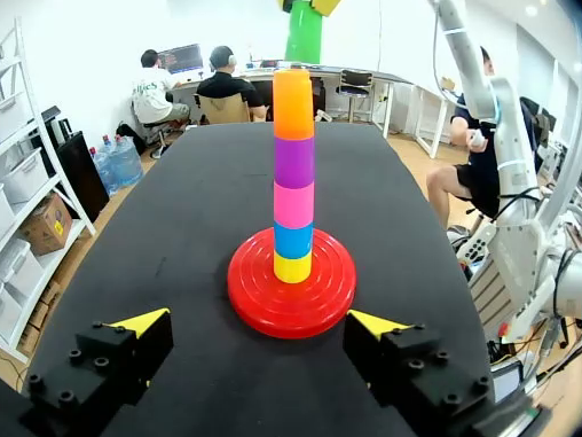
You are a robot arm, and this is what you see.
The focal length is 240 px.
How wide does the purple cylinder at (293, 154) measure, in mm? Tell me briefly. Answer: 32 millimetres wide.
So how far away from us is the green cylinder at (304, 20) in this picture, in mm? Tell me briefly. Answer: That's 123 millimetres.
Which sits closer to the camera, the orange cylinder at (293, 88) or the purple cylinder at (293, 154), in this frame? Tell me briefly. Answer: the orange cylinder
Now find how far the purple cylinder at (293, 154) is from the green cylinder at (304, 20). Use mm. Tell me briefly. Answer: They're about 111 millimetres apart.
